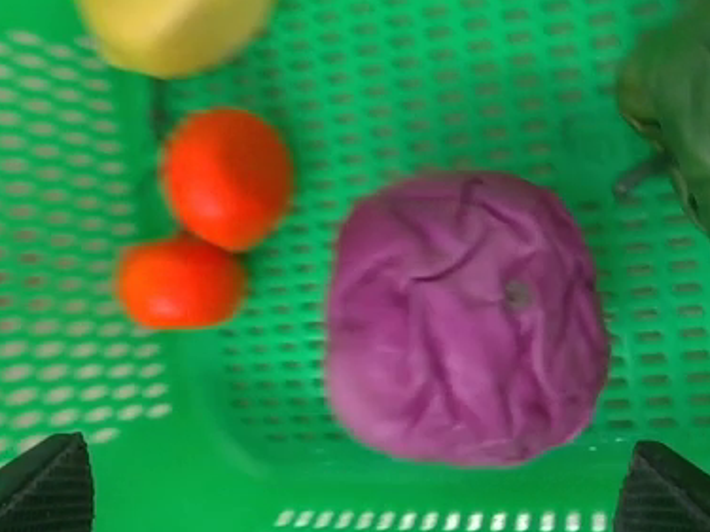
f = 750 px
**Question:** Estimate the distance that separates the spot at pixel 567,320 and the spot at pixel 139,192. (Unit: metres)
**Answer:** around 0.158 m

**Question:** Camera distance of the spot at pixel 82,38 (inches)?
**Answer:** around 9.7 in

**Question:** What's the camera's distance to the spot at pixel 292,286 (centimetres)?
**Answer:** around 25.7 cm

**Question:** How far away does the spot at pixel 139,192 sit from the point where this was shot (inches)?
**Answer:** around 10.3 in

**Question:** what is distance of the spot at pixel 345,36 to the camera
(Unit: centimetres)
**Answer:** around 23.5 cm

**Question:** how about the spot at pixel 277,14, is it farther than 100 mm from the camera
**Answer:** yes

